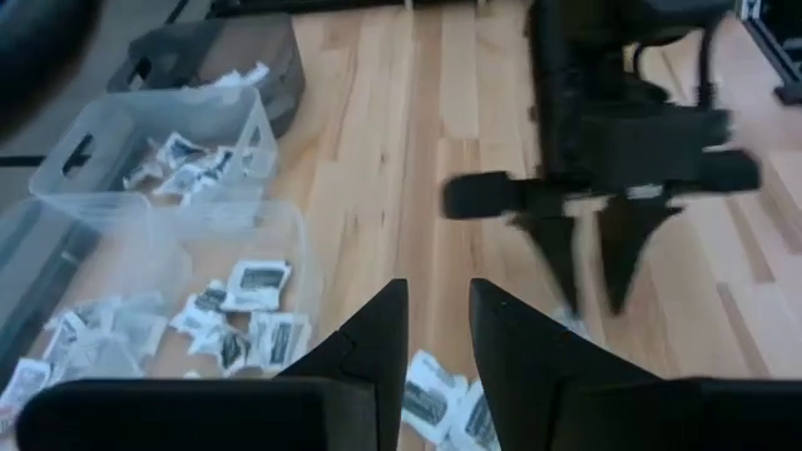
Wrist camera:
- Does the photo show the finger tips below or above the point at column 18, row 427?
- above
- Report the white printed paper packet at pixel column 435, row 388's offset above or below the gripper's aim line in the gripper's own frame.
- 15.4 cm down
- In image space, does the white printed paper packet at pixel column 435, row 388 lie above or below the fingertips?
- below
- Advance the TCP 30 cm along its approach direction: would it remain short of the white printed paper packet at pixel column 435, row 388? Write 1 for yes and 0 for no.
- 0
